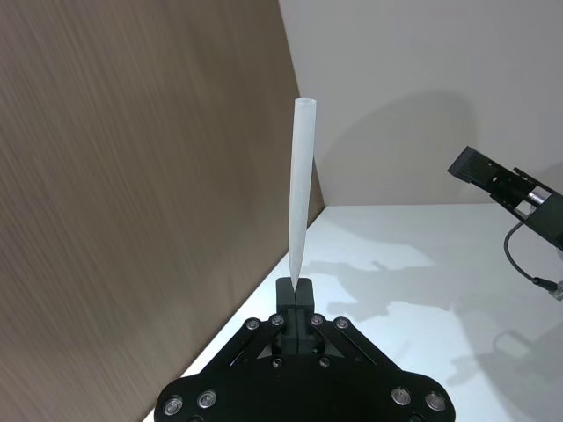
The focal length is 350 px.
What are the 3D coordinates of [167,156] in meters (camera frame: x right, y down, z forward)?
(-0.150, -0.074, 0.458)

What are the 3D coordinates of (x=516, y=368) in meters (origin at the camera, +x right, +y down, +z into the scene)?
(0.251, 0.166, 0.365)

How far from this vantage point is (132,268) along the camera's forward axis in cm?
41.5

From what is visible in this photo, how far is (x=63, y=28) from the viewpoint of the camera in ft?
1.123

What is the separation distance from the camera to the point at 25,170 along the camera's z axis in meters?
0.317

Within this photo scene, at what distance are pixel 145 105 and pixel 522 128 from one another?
0.615 m

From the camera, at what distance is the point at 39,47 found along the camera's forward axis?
1.065ft

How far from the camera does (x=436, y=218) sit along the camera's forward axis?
2.264ft

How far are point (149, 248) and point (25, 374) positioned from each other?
0.173 metres

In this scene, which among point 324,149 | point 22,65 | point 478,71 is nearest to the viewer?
point 22,65

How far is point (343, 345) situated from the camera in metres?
0.140

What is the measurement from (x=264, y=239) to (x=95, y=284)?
0.327 meters

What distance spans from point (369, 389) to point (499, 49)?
2.098 feet

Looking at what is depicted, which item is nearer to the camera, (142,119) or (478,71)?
(142,119)

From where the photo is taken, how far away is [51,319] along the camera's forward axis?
1.109 feet

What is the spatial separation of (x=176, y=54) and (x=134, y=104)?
0.104m

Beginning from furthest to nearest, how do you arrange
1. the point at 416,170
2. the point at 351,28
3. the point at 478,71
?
the point at 416,170, the point at 351,28, the point at 478,71

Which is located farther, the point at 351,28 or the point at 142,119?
the point at 351,28

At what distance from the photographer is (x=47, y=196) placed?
0.333m

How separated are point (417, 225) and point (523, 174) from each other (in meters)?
0.478

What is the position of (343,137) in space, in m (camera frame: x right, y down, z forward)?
(0.137, -0.164, 0.757)

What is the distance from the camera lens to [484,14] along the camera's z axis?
54.1 cm
